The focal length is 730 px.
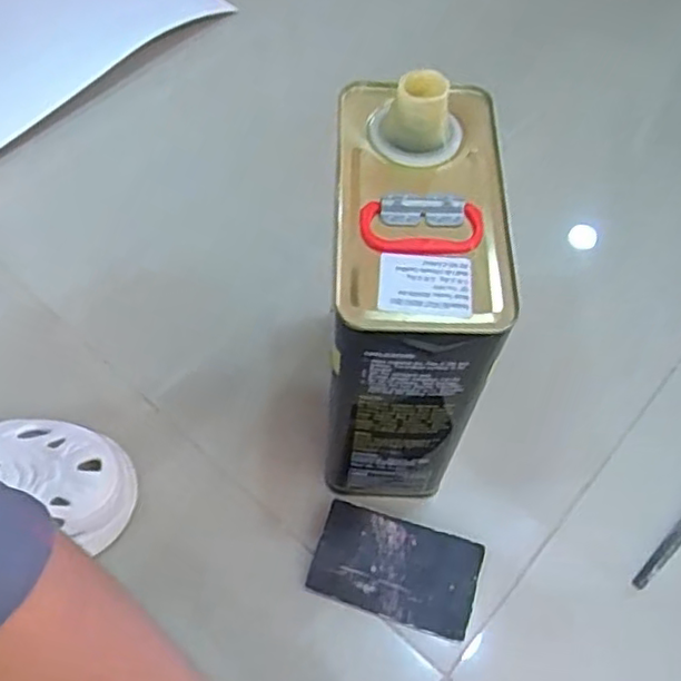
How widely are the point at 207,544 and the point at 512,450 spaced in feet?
0.789

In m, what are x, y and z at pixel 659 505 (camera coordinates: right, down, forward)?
(0.238, 0.123, 0.542)

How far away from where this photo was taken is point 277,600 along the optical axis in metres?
0.507

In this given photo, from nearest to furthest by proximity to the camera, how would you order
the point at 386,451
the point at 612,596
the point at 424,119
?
the point at 424,119 → the point at 386,451 → the point at 612,596

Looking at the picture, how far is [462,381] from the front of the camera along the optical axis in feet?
1.229

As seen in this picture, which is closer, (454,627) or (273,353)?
(454,627)

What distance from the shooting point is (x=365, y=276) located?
0.426 m

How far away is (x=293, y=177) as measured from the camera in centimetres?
83.2

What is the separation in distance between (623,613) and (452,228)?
31.9cm

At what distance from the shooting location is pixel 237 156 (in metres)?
0.824

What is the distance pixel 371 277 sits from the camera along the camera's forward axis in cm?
42.5

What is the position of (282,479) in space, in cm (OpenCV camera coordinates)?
(-4.3, 10.3, 53.7)

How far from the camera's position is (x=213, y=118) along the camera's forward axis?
81.6cm

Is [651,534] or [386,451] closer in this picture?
[386,451]

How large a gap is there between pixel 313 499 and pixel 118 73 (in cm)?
53.1

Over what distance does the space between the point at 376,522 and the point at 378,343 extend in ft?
0.705

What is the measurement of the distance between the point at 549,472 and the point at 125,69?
2.001 feet

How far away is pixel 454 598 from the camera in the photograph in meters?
0.499

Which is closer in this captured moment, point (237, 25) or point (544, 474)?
point (544, 474)

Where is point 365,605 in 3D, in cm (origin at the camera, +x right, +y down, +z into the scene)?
(1.7, 18.3, 50.0)

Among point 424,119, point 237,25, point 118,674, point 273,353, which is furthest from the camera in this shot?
point 237,25

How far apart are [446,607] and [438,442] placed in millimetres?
132

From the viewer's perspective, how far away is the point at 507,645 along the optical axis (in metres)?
0.493
